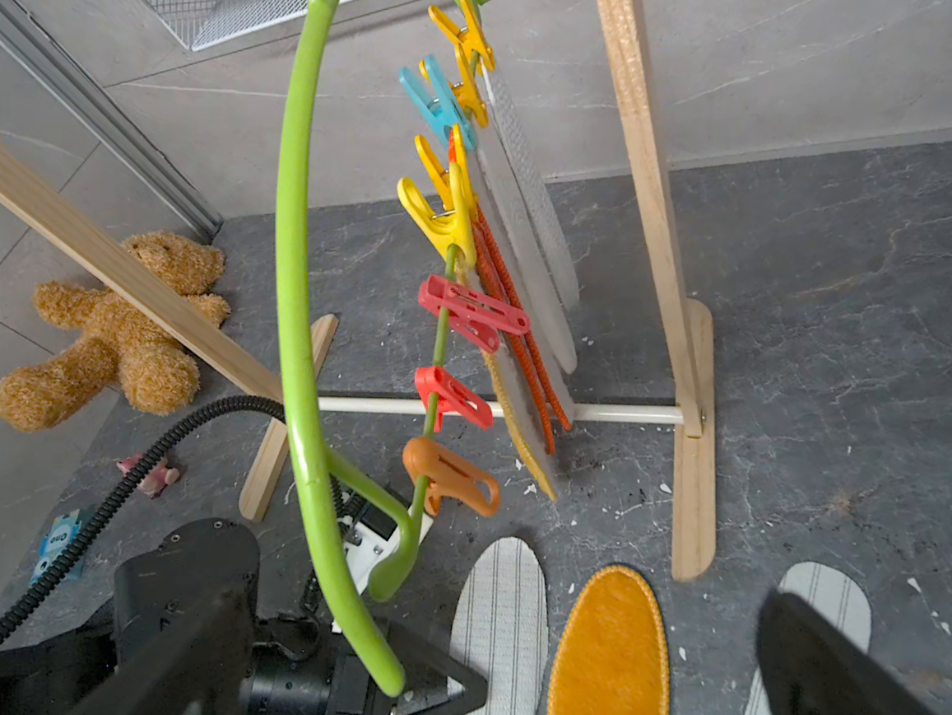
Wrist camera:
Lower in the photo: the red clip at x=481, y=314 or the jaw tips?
the jaw tips
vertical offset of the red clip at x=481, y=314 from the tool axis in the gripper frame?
40mm down
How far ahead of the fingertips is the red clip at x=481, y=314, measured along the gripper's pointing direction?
180mm
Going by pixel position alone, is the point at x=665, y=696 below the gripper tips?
yes
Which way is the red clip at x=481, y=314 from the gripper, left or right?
left
